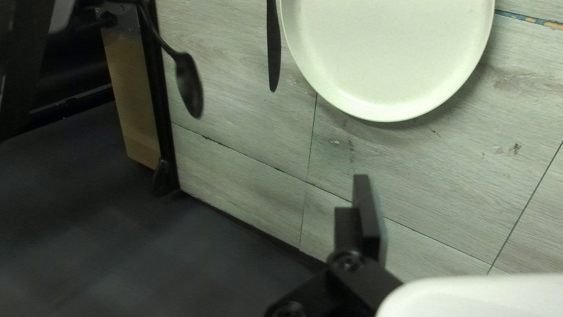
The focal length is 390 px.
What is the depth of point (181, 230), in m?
0.800
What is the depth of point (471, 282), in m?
0.080
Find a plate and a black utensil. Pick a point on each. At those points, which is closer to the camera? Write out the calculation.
Plate: pixel (388, 53), depth ≈ 46.5 cm
Black utensil: pixel (271, 23), depth ≈ 52.5 cm
Comparison: 46.5 < 52.5
Answer: plate
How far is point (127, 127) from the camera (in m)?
0.831
